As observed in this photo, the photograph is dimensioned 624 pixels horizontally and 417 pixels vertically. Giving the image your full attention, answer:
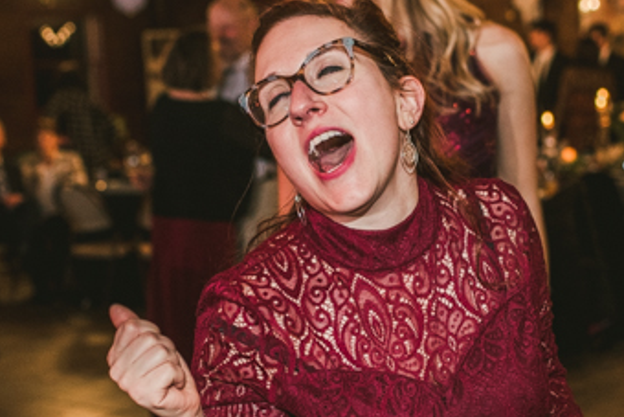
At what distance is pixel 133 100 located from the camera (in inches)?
630

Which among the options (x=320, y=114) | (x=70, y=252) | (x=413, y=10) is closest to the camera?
(x=320, y=114)

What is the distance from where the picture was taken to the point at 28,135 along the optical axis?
1444 cm

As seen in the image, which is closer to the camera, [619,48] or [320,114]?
[320,114]

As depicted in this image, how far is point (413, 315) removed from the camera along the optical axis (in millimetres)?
1404

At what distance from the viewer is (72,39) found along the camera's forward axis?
15.3m

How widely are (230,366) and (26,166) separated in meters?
8.70

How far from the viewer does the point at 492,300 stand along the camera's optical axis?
1473 millimetres

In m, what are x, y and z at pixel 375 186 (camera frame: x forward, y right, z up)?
(1.40, 0.07, 0.02)

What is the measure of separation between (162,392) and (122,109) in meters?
14.9

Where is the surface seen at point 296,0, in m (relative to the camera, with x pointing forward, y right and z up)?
(1.51, -0.02, 0.25)

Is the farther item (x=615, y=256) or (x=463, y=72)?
(x=615, y=256)

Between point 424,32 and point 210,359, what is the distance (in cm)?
124

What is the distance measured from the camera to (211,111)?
407 cm

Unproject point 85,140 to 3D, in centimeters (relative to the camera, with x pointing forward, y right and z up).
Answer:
(1067, -191, 57)

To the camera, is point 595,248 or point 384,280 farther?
point 595,248

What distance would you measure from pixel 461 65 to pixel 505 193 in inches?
35.3

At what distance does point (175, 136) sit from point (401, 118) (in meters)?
2.69

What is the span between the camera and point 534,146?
2622 millimetres

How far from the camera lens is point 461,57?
247cm

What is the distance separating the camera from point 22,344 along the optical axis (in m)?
7.36

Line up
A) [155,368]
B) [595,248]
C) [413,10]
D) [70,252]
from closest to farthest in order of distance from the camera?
[155,368] → [413,10] → [595,248] → [70,252]

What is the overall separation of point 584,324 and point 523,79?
341 centimetres
